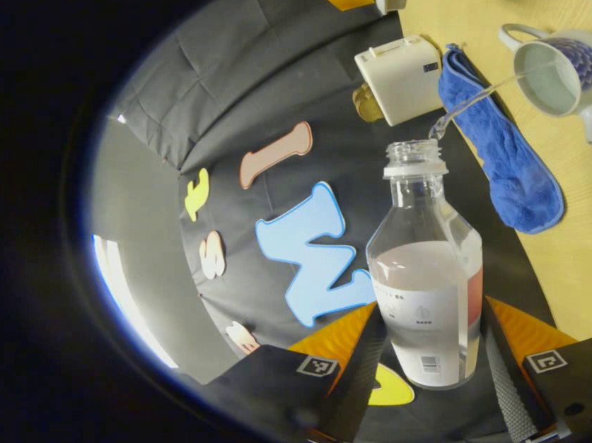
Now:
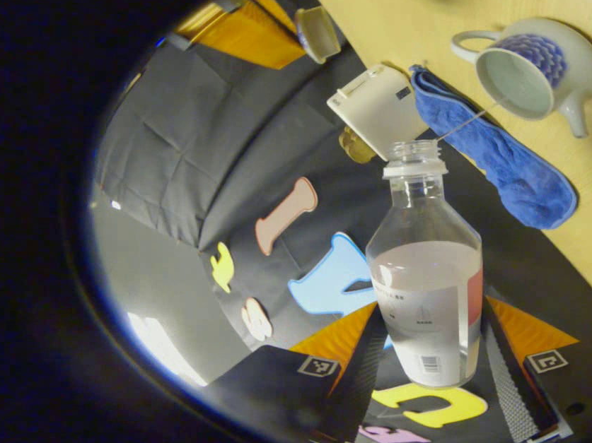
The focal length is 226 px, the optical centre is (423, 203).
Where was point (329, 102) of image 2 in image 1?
[357, 57]
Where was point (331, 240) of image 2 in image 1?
[312, 188]
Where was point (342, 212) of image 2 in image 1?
[333, 162]
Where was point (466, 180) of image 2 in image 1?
[461, 165]
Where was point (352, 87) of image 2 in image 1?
[384, 49]
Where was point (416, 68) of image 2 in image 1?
[452, 47]
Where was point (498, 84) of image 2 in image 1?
[529, 75]
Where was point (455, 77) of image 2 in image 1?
[488, 63]
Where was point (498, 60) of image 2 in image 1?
[539, 53]
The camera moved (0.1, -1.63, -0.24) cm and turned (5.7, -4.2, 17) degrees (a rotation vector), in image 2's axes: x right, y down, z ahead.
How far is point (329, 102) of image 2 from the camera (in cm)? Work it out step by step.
Same point in image 1: (357, 57)
Lens distortion: too large to triangulate
Depth ≈ 41.4 cm
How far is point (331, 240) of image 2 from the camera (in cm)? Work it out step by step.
Same point in image 1: (312, 188)
Lens distortion: too large to triangulate
Depth ≈ 58.7 cm
